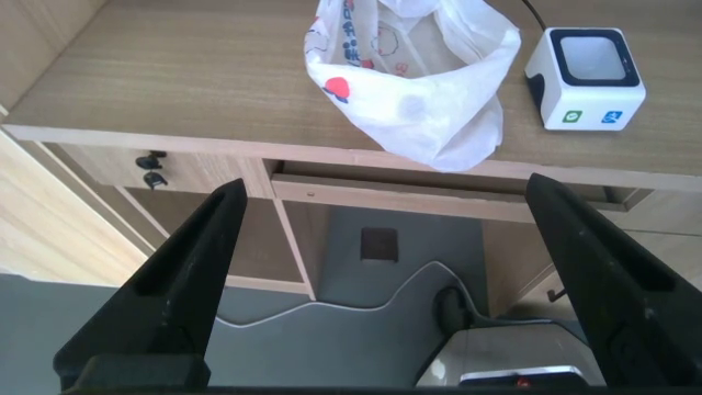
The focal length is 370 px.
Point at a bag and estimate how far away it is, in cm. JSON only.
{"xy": [411, 66], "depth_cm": 51.2}
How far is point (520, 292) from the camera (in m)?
0.830
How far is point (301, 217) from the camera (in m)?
0.755
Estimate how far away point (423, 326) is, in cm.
102.0
